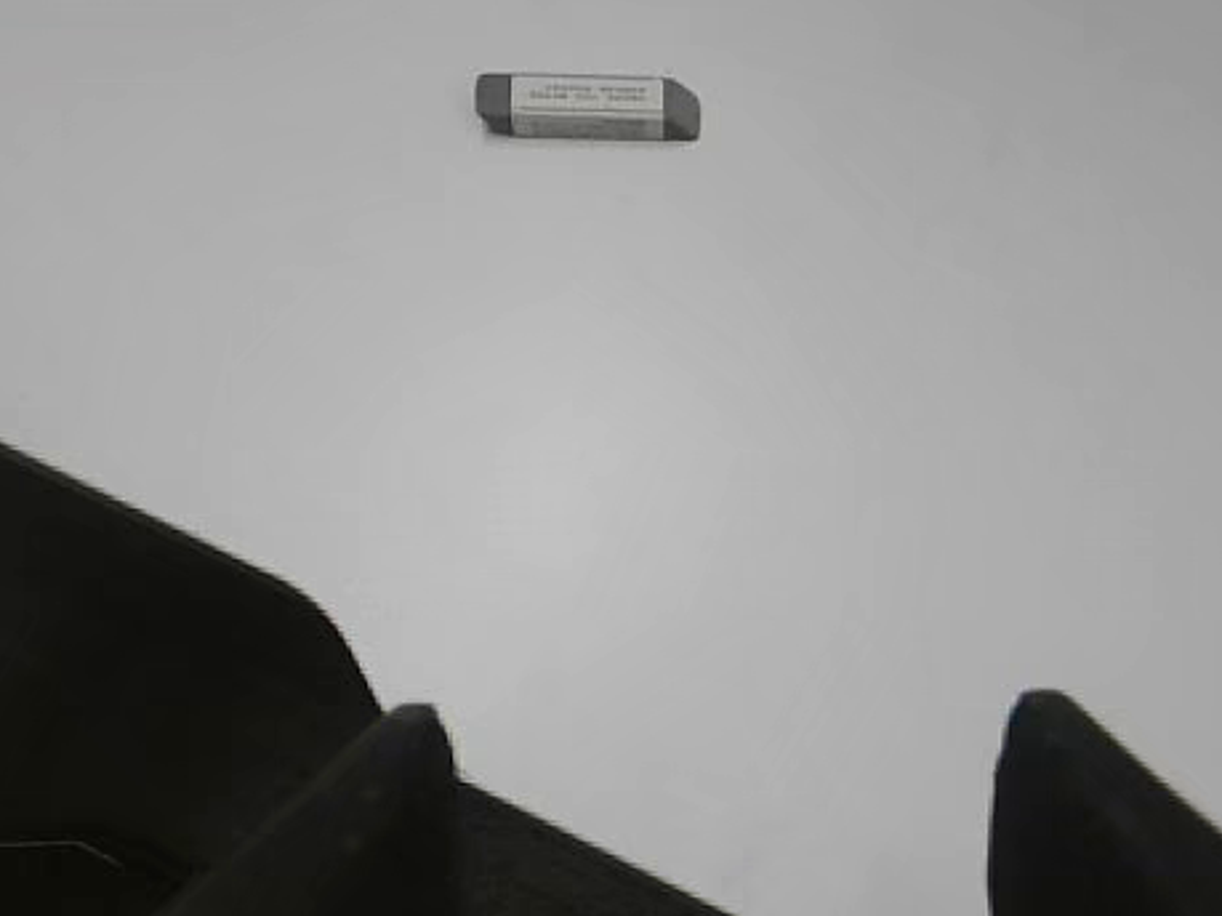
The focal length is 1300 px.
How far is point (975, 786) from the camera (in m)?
0.320
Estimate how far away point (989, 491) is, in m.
0.349
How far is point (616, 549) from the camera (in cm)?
33.7
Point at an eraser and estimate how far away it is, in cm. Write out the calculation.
Pixel: (589, 105)
Edges: (474, 106), (698, 110)
Size in pixels = √((698 − 474)² + (110 − 106)²) = 224 px
Physical size ≈ 6.4 cm
Distance = focal length × physical size / size in pixels = 1300 × 6.4 / 224 = 37.1 cm
